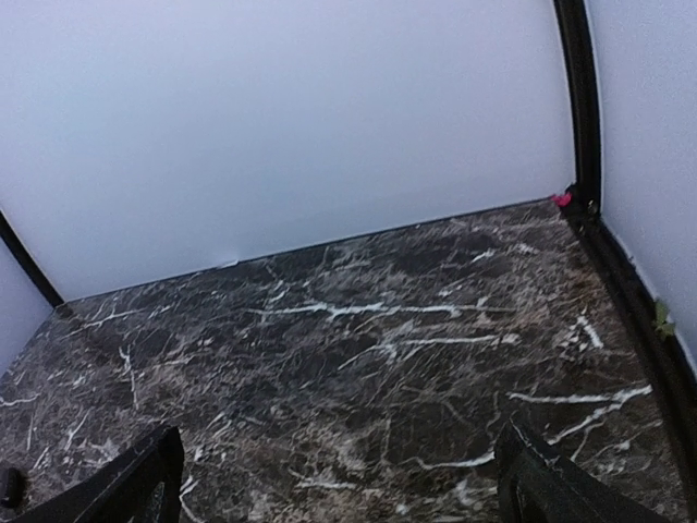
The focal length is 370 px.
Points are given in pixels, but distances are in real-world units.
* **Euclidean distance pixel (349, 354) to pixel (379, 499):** 6 in
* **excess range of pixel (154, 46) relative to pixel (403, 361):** 4 in
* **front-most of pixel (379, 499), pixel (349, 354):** pixel (379, 499)
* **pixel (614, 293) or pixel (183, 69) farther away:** pixel (183, 69)
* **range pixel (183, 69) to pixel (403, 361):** 18 in
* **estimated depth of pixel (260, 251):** 24 in
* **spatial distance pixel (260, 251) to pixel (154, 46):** 14 in
